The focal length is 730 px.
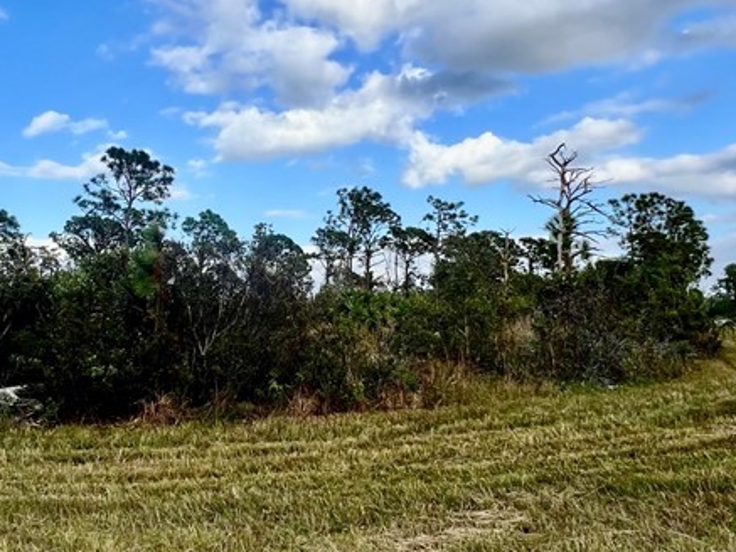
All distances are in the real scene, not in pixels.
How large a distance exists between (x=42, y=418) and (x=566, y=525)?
7.18 m

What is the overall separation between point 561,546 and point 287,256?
7532mm

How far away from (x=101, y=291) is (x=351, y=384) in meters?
3.84

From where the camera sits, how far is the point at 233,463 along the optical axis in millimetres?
7093

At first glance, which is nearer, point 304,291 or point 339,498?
point 339,498

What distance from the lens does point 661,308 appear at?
572 inches

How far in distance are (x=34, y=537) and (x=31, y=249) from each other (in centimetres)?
915

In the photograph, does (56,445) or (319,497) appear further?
(56,445)

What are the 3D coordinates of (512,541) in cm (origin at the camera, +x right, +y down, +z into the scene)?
(85, 165, 474)

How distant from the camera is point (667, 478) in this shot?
6352mm

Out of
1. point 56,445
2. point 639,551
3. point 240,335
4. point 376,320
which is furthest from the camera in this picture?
point 376,320

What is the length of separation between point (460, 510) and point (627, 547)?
4.14 ft

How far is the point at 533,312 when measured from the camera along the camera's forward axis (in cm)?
1389

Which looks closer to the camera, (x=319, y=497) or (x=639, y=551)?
(x=639, y=551)

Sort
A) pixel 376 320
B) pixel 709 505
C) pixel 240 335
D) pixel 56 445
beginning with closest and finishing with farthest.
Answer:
pixel 709 505
pixel 56 445
pixel 240 335
pixel 376 320

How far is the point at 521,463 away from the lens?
698cm

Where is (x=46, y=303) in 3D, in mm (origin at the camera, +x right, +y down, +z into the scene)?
(-5039, 455, 10689)

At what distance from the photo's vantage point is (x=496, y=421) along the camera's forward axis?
928 centimetres

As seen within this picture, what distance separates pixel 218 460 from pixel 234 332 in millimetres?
3195

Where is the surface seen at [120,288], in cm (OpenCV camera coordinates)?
(-362, 20, 1009)

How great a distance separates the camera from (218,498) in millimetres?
5706

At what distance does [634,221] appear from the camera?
77.8 ft

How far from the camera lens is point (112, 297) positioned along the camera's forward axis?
1000cm
